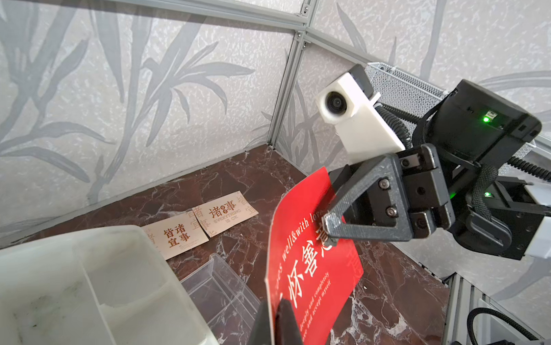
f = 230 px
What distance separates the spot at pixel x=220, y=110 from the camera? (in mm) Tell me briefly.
Seen from the camera, the spot at pixel x=220, y=110 lies at a depth of 676 millimetres.
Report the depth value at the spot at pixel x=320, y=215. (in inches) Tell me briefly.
In camera coordinates, the spot at pixel x=320, y=215 has a depth of 6.1 inches.
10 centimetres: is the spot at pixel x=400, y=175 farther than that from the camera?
Yes
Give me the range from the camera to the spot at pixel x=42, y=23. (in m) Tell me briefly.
Looking through the camera, the spot at pixel x=42, y=23 is about 0.333 metres away.
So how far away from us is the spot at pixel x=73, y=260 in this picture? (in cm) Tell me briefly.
The distance from the camera to the spot at pixel x=73, y=260 is 19.8 centimetres.
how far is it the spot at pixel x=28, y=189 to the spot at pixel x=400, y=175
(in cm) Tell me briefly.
From the spot at pixel x=28, y=189 to the spot at pixel x=400, y=175 it is 60.4 centimetres.
